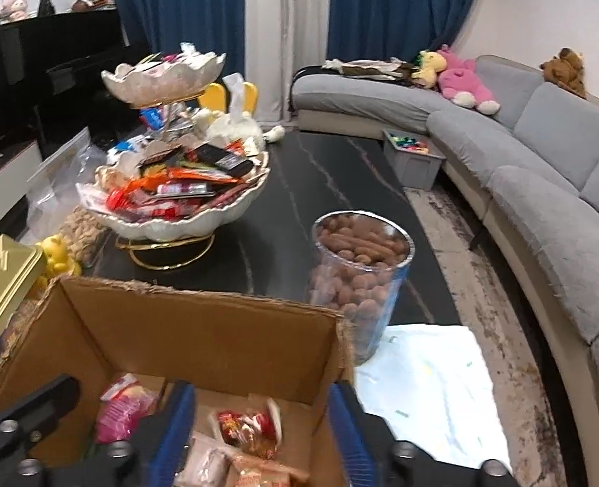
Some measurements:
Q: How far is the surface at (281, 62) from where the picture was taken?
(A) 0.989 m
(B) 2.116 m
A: B
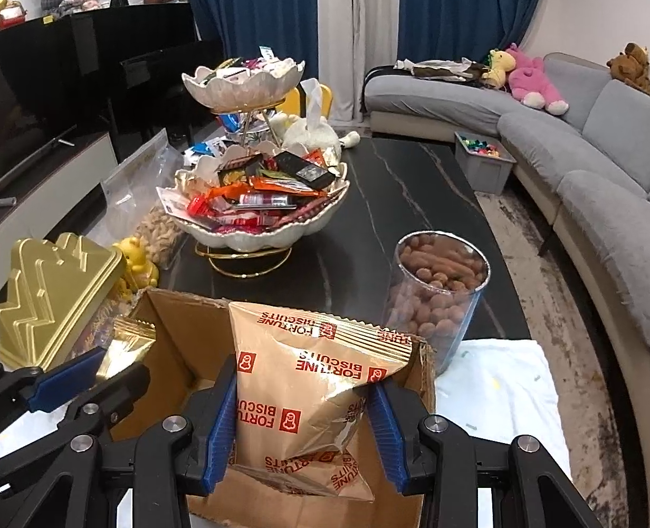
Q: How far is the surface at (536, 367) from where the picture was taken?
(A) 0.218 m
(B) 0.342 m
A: B
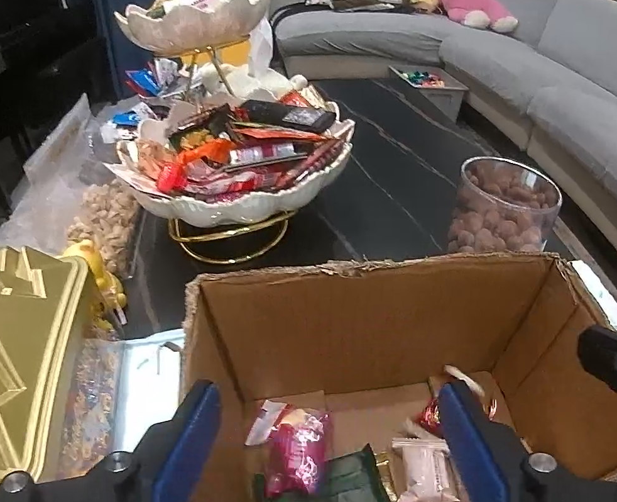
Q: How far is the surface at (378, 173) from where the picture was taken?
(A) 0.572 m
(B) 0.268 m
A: A
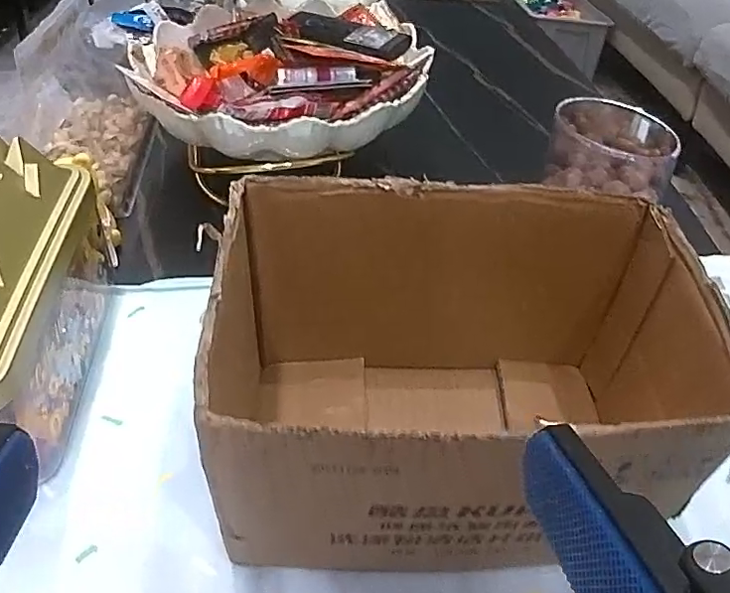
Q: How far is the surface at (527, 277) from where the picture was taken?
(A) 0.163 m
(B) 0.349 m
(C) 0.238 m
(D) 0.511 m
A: B
